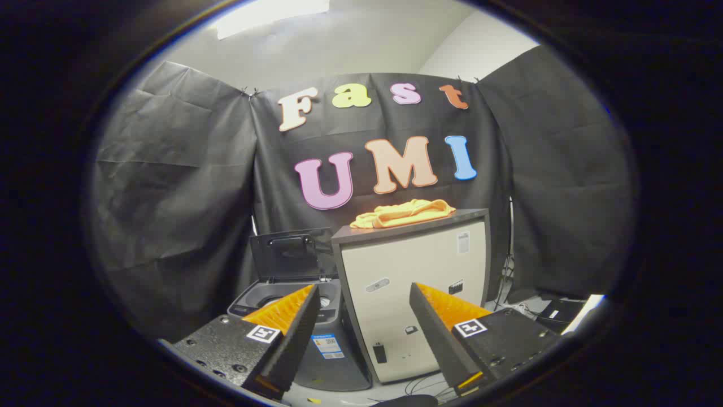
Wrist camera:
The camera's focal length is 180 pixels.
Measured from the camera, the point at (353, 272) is 13.7 inches away.
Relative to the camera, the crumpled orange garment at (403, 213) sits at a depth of 16.1 inches.
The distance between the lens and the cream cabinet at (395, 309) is 14.1 inches.
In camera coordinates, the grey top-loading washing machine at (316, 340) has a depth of 13.6 inches.
